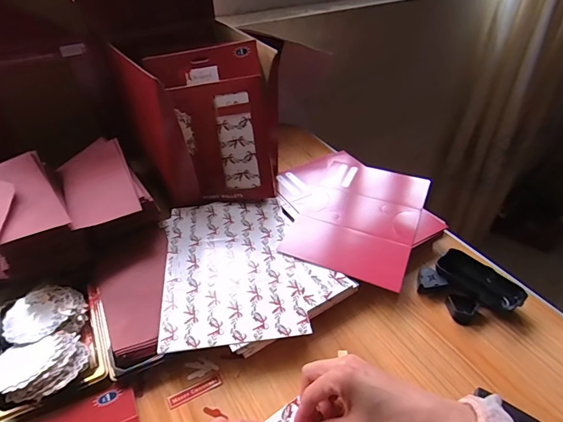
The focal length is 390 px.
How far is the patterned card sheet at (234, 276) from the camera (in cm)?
54.0
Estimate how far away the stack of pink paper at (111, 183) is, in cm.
58.3
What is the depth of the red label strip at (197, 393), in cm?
43.1
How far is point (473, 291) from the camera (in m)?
0.507
